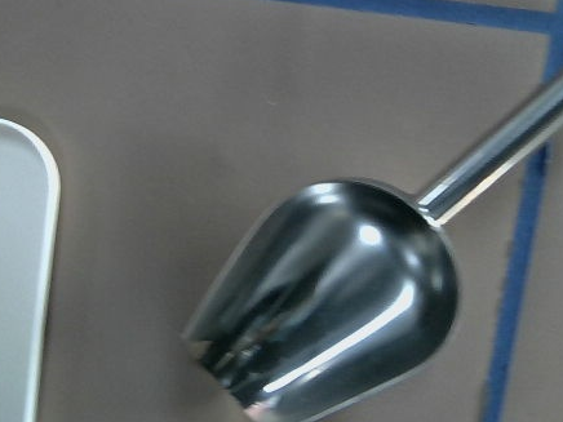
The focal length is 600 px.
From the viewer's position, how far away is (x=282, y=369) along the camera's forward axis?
300 mm

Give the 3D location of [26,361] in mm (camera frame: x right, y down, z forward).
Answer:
(-142, 84, 332)

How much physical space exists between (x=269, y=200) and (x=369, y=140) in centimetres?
6.0

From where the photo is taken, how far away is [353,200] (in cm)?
26.8

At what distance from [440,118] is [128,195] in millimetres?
168

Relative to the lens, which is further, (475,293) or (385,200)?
(475,293)

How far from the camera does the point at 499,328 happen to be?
0.994 ft

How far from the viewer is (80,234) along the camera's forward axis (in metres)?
0.33

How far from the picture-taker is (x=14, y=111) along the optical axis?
325 mm

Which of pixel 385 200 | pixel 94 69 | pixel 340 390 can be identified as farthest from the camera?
pixel 94 69

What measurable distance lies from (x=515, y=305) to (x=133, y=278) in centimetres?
19.9

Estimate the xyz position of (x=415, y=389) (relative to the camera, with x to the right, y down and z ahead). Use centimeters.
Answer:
(6.9, 9.2, 31.2)

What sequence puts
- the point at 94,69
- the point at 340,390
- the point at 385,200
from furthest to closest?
the point at 94,69 > the point at 340,390 > the point at 385,200

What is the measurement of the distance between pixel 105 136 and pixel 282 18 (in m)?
0.11

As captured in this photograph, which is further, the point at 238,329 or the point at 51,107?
the point at 51,107

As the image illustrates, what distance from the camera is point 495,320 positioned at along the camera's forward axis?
0.30 metres

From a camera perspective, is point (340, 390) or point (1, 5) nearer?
point (340, 390)

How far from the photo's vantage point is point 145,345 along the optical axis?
329 millimetres

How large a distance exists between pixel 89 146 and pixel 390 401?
0.687ft

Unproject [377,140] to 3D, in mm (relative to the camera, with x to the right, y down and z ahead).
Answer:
(48, -36, 300)

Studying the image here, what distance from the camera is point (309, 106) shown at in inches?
11.93

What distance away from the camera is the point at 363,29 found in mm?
295

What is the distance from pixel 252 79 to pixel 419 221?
0.11 metres
